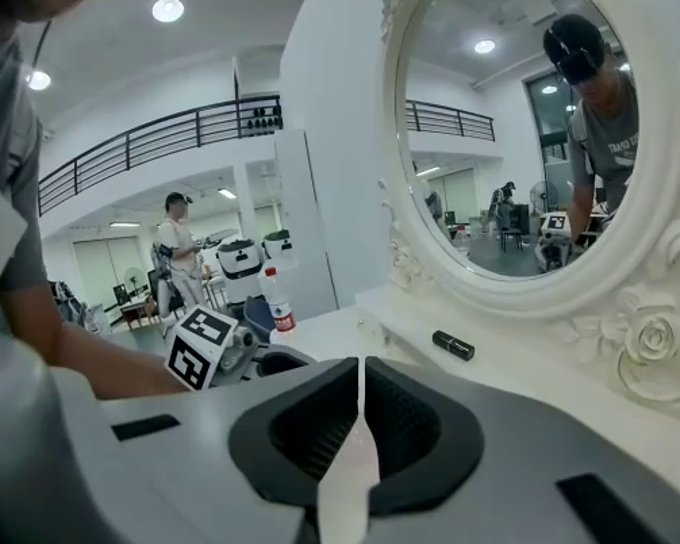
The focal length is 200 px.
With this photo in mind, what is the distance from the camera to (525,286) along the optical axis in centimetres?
22.8

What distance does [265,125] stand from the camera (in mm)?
3325

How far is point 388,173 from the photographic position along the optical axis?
1.554ft

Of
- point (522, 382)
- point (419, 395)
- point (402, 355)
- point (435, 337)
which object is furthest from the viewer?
point (402, 355)

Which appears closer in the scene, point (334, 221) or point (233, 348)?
point (233, 348)

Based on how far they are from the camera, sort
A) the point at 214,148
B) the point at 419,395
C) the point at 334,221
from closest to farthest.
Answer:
the point at 419,395 → the point at 334,221 → the point at 214,148

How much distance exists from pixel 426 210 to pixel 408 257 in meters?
0.125

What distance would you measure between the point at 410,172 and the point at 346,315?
0.485 meters

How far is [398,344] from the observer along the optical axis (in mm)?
452

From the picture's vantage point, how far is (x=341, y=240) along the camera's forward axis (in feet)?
3.985

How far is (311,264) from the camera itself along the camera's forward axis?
69.20 inches

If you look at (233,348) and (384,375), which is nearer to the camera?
(384,375)

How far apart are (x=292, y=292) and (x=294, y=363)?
60.17 inches

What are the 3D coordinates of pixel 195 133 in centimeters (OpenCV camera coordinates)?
(-273.6, -248.9, 295.4)

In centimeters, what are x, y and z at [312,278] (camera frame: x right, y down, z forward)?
(-23.7, 5.4, 178.9)

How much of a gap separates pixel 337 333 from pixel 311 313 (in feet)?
4.258

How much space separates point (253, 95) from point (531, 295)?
536.8 cm

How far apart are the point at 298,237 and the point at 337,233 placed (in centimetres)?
53.2

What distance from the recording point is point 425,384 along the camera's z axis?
0.253 ft

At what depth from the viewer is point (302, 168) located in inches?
61.63

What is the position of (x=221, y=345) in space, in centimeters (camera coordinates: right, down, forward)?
(-13.7, 8.4, 21.5)

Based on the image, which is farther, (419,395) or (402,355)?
(402,355)

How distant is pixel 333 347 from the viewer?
1.749 feet
